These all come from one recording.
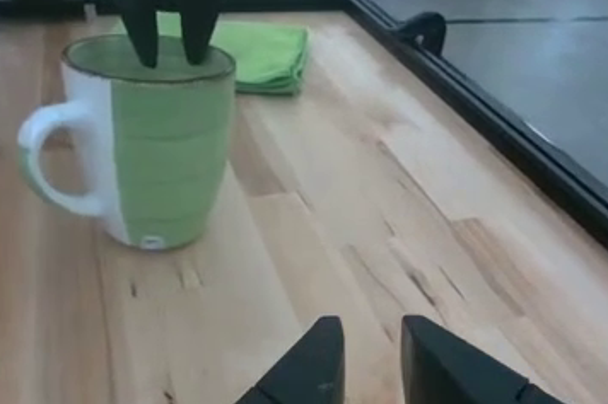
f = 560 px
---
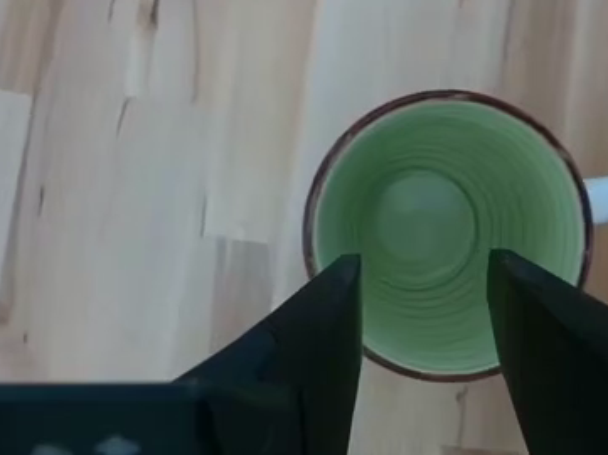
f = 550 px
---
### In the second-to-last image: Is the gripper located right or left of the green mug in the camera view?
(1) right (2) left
(1) right

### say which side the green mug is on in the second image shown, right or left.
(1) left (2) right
(2) right

